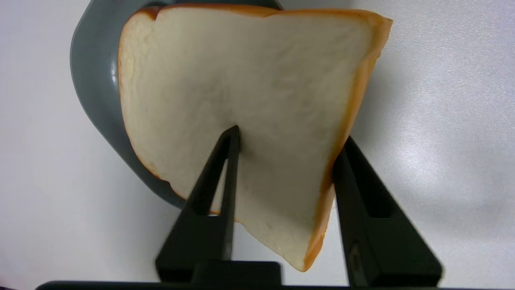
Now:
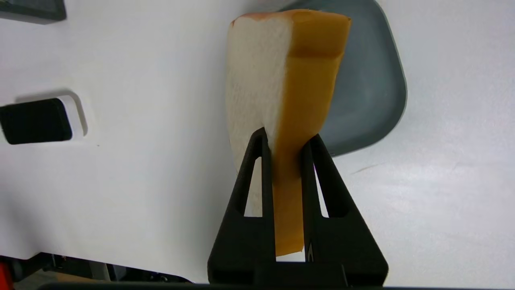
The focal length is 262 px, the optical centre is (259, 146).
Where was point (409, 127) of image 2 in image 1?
[420, 137]
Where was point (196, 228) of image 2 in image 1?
[138, 267]
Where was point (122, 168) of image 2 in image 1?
[31, 197]
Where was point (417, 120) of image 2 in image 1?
[434, 126]
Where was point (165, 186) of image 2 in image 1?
[88, 219]
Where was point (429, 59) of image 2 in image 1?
[459, 15]
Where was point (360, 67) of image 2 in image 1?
hidden
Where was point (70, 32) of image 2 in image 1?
out of view
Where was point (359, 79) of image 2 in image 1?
hidden
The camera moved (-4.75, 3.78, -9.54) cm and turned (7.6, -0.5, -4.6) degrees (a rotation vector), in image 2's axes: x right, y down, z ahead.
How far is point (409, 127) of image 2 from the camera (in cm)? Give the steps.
In image 1: (420, 137)
Lens distortion: small
Without the rotation = (420, 137) rotated by (-7.6, 0.5, 4.6) degrees = (423, 185)
Parallax in y = 185 - 127 = 58 px
Pixels from centre = 185 - 146 = 39 px
Depth = (focal length × move down - pixels from centre × move ahead) / parallax = (262 × 3.78 - 39 × (-9.54)) / 58 = (990.36 - (-372.06)) / 58 = 1362.42 / 58 = 23.5 cm
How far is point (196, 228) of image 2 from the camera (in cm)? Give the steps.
In image 1: (138, 267)
Lens distortion: small
Without the rotation = (138, 267) rotated by (-7.6, 0.5, 4.6) degrees = (121, 300)
Parallax in x = 121 - 196 = -75 px
Pixels from centre = 121 - 259 = -138 px
Depth = (focal length × move right - pixels from centre × move ahead) / parallax = (262 × (-4.75) - (-138) × (-9.54)) / (-75) = (-1244.5 - 1316.52) / (-75) = -2561.02 / (-75) = 34.1 cm
